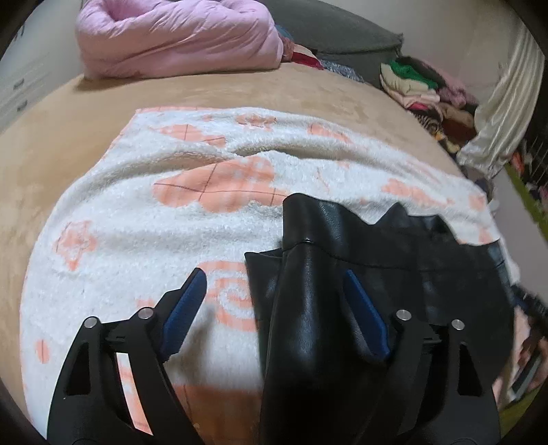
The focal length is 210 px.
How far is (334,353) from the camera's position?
97mm

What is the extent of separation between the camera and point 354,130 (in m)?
0.467

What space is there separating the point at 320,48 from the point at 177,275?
1.806m

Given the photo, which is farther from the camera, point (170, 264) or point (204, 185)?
point (204, 185)

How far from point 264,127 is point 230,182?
0.138 m

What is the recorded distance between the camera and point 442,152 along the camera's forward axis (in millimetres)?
698

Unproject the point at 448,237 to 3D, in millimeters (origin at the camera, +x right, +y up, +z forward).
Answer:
(272, -28, 244)

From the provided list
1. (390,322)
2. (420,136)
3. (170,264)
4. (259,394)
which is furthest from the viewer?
(420,136)

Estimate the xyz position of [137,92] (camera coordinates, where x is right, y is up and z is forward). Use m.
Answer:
(-0.355, 0.330, 0.392)

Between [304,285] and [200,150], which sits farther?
[200,150]

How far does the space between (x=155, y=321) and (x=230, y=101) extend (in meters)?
0.462

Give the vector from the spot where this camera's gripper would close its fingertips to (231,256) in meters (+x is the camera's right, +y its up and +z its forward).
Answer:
(-0.037, 0.002, 0.052)

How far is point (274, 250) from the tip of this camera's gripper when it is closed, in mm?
64

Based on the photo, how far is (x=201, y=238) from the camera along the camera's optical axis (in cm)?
18.5

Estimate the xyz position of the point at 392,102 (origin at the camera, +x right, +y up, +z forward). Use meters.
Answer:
(0.795, 0.782, 1.087)

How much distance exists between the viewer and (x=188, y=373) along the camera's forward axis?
11.1 centimetres

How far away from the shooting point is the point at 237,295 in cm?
16.1

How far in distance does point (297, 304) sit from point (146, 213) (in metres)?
0.166

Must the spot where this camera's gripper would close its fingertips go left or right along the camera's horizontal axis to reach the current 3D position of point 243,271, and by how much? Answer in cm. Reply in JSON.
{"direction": "left", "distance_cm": 2.6}

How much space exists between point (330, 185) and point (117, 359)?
303 millimetres

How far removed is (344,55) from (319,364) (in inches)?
74.30

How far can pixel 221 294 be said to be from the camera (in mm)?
158

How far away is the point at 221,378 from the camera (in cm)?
11.5

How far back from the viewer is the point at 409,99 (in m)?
1.083

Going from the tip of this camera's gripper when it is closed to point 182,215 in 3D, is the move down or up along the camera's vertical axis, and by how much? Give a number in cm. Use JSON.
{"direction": "up", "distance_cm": 3.8}

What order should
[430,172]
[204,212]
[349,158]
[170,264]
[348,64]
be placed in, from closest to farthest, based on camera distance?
1. [170,264]
2. [204,212]
3. [349,158]
4. [430,172]
5. [348,64]

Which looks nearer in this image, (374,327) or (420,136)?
(374,327)
